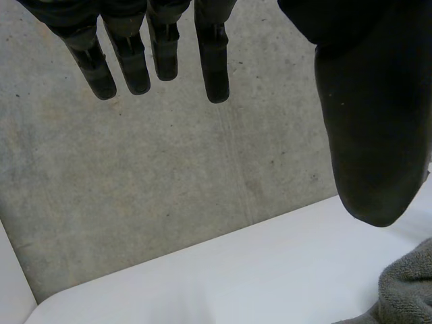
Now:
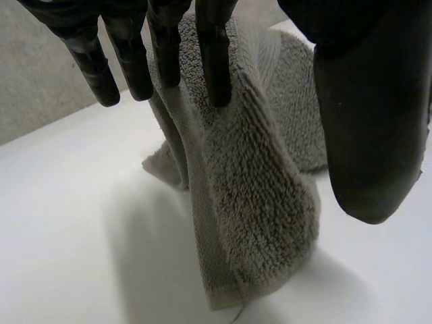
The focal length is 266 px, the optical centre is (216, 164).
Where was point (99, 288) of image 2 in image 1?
out of view
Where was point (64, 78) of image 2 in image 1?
[158, 226]
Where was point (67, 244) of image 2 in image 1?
out of view
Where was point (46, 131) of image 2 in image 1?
[130, 280]
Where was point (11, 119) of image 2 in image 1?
[107, 258]
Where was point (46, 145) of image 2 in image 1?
[126, 308]
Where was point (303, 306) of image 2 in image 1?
out of view
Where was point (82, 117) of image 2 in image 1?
[164, 271]
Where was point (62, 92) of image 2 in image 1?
[153, 238]
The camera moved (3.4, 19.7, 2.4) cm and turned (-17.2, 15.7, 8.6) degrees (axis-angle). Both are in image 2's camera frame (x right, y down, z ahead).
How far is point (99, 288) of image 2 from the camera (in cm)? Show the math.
In image 1: out of view, so can't triangulate
Depth ≈ 21.7 cm
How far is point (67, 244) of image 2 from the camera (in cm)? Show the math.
In image 1: out of view, so can't triangulate
Depth ≈ 26.1 cm
